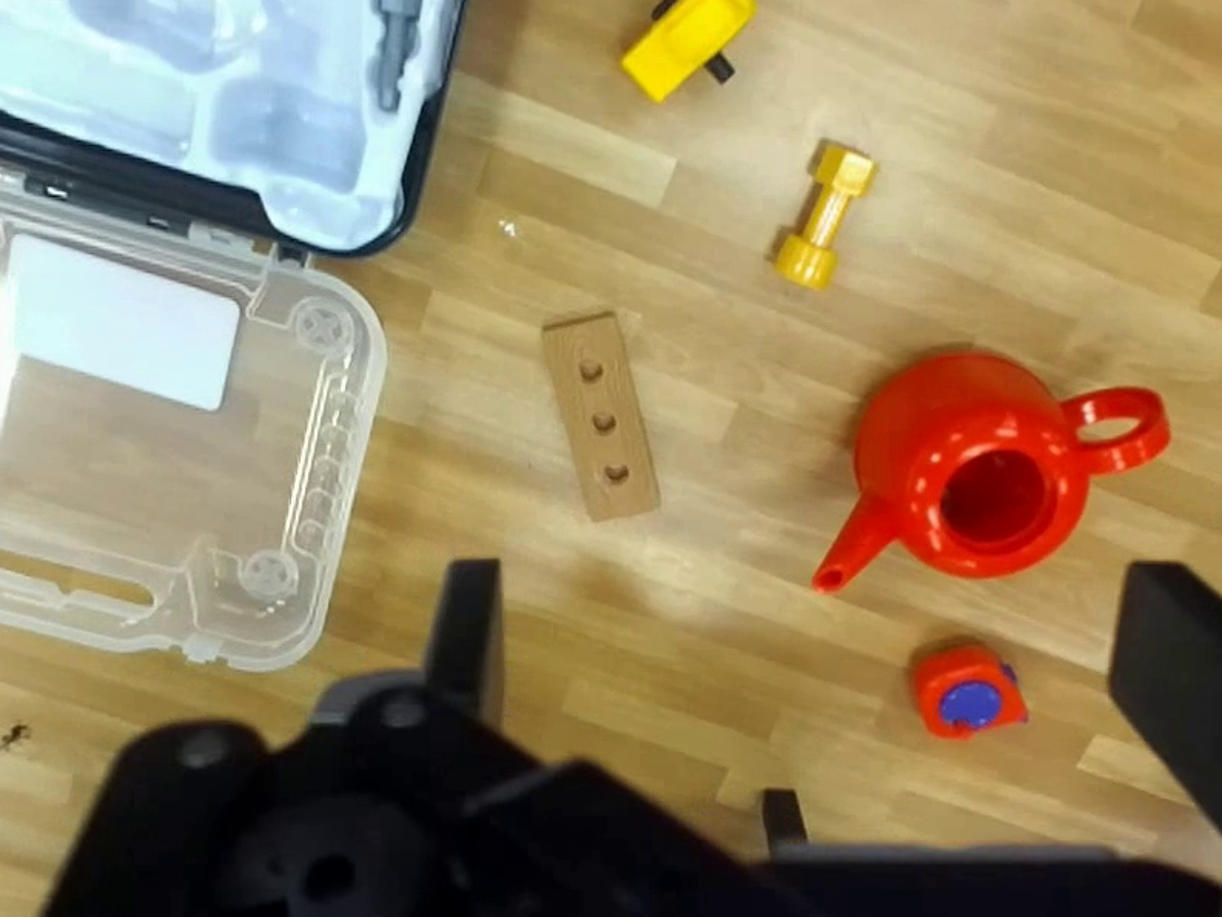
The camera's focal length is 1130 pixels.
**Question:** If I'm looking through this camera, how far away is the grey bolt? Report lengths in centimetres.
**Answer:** 50.8 centimeters

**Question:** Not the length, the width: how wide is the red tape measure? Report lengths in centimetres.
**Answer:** 5.5 centimeters

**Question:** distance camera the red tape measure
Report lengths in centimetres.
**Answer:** 63.2 centimeters

